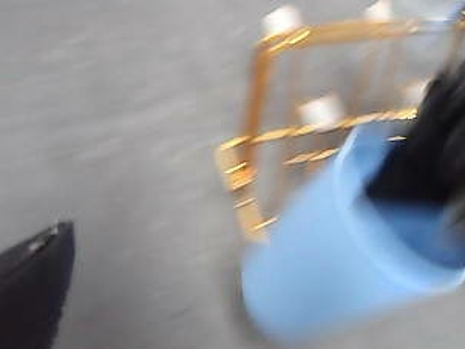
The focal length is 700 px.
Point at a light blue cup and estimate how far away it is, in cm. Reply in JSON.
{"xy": [348, 257], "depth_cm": 34.1}
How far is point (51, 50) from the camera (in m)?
0.676
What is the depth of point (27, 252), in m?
0.113
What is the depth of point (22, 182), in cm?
55.6
